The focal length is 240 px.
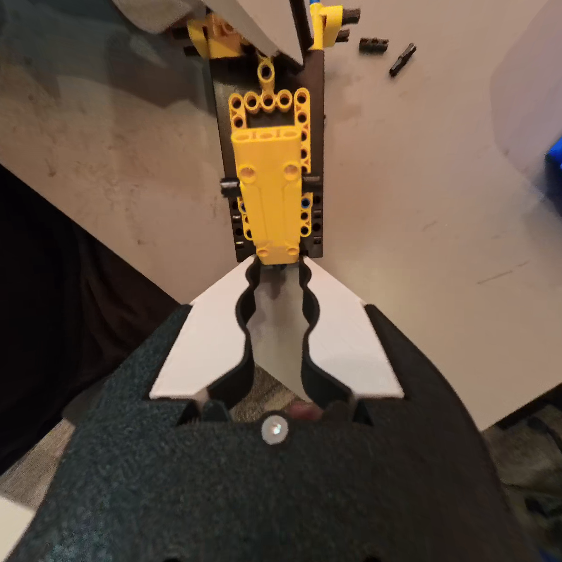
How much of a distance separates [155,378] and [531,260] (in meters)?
0.256

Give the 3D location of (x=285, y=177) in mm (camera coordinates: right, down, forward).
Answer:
(2, -41, 93)

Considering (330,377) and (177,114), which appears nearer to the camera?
(330,377)

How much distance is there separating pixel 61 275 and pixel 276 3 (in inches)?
12.99

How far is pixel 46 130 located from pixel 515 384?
0.416 m

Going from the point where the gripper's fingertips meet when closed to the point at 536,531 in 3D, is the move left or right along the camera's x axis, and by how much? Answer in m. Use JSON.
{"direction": "right", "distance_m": 1.547}

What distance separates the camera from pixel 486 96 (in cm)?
14.7

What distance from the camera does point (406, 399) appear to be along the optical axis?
6.2cm

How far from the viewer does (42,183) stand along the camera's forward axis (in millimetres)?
162

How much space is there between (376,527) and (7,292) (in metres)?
0.327

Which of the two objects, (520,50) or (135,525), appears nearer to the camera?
(135,525)

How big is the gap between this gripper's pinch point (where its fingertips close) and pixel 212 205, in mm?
64

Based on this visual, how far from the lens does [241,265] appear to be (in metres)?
0.121

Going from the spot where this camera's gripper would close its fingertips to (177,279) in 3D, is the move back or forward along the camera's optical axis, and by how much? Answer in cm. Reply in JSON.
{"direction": "forward", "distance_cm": 3.1}

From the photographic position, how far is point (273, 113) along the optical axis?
0.121 meters

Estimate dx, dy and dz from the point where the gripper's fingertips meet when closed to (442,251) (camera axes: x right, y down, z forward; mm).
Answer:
(121, -8, 25)

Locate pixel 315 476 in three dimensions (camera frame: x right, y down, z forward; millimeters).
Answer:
(7, 38, 45)

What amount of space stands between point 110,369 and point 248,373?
353 millimetres

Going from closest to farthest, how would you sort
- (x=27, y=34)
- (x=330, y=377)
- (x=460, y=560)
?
(x=460, y=560) < (x=330, y=377) < (x=27, y=34)

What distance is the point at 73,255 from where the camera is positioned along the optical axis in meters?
0.283

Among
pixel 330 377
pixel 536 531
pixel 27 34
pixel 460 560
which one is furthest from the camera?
pixel 536 531

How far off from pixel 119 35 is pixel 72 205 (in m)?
0.108

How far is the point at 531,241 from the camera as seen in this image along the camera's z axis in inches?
6.87

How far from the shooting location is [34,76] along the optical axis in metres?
0.143

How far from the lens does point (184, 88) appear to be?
0.146 m

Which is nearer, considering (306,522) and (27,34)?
(306,522)

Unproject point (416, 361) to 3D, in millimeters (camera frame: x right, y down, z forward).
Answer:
(42, 25, 72)
